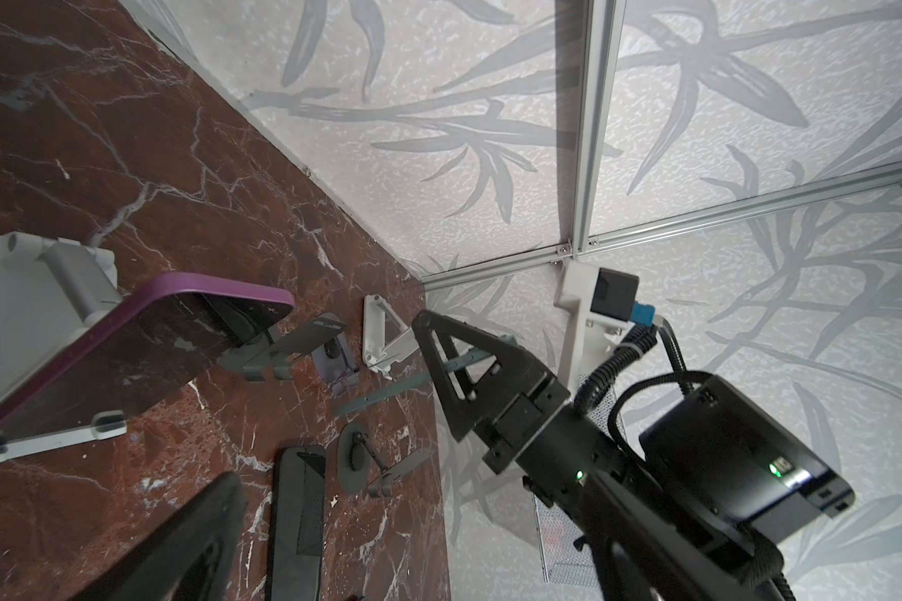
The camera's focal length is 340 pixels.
> To make more packing room between the gripper and the purple phone at (165, 335), which direction should the purple phone at (165, 335) be pushed, as seen from the camera, left or right?
Left
> From the camera's view, does the purple phone at (165, 335) add to the count of things on the gripper's right side?
No
